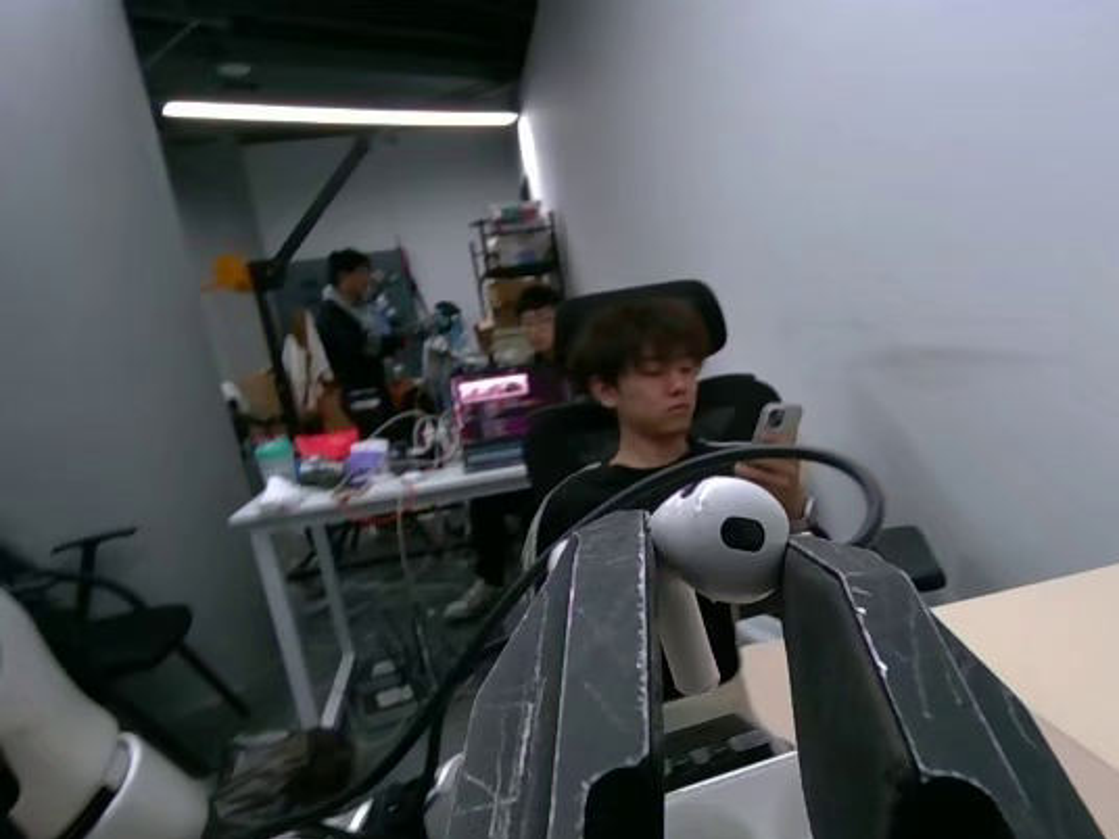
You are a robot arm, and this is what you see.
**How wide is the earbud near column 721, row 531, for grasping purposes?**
Around 0.016 metres

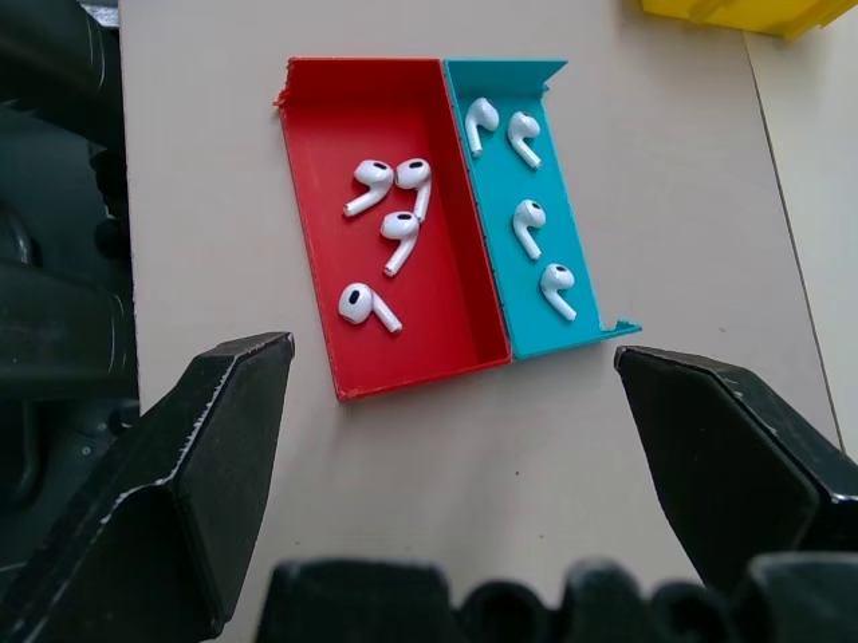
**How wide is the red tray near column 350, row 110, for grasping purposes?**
Around 0.078 metres

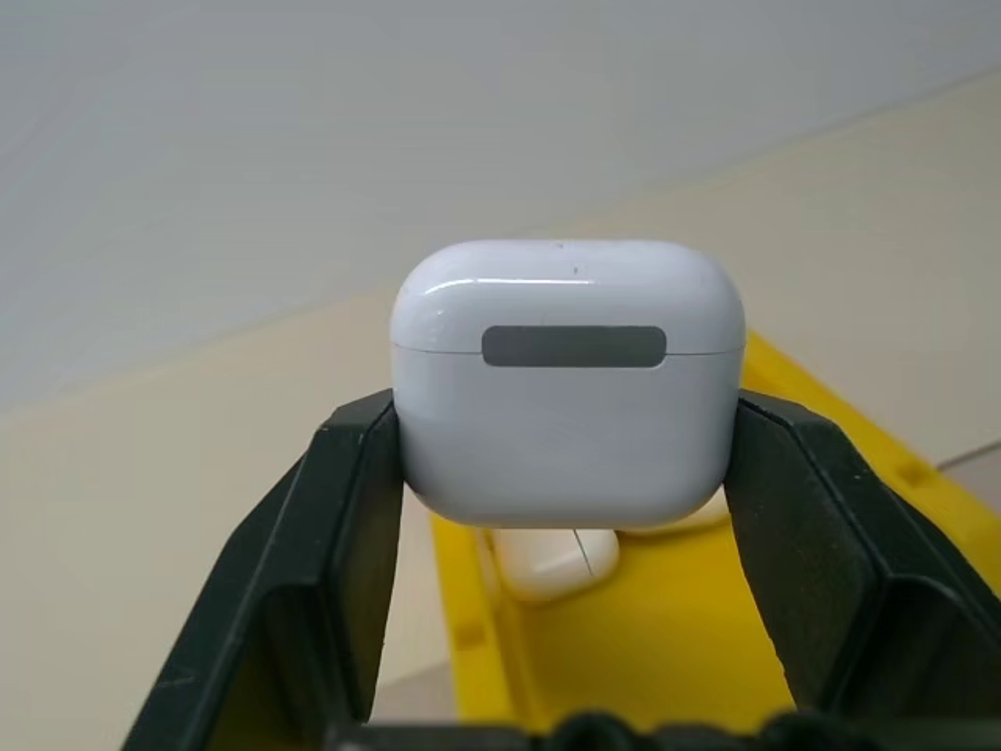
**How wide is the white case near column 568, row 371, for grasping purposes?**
Around 0.048 metres

